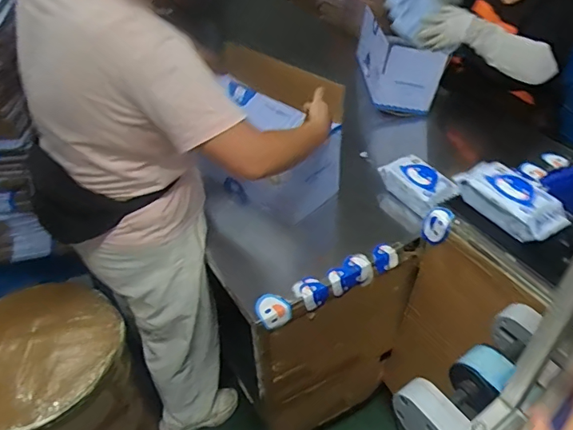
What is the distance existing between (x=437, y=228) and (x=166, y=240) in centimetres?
57.2

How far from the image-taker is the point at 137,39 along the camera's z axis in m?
0.714

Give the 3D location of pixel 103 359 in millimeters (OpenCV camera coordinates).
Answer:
(-394, 311, 1058)

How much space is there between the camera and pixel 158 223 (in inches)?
37.42

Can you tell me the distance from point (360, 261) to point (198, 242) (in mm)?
352

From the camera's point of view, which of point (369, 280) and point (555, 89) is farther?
point (555, 89)

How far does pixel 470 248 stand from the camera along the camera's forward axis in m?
0.995

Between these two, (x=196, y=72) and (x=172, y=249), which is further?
(x=172, y=249)

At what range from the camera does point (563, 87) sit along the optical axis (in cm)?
148.8

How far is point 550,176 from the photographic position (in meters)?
1.240

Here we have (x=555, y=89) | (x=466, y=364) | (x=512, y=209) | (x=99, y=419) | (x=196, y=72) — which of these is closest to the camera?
(x=466, y=364)

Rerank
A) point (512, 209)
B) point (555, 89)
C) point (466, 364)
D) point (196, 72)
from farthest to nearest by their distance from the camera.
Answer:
1. point (555, 89)
2. point (512, 209)
3. point (196, 72)
4. point (466, 364)

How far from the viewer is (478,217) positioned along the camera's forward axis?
1.032 meters

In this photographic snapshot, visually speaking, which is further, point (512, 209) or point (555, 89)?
point (555, 89)

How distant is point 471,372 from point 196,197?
61.9 cm

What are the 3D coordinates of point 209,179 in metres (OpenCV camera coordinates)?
(-0.186, -0.087, 1.181)

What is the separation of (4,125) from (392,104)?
102.2cm

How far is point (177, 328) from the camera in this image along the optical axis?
1.149 m

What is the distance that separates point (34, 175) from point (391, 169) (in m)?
0.855

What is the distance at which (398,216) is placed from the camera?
1267 millimetres

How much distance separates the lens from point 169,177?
36.53 inches

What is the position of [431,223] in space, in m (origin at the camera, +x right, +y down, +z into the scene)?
(0.318, 0.018, 1.034)

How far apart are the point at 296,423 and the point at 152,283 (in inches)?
22.02
